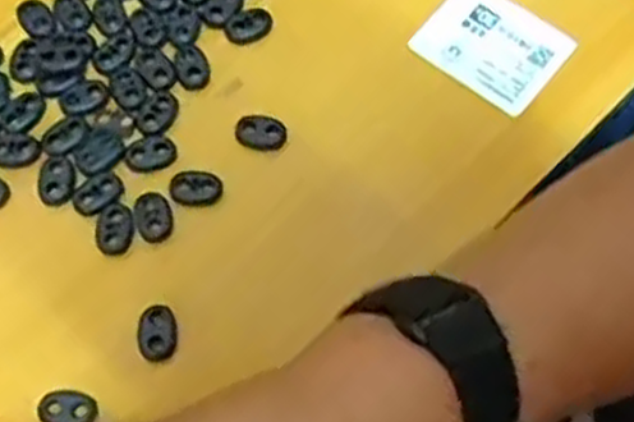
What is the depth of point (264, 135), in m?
0.405
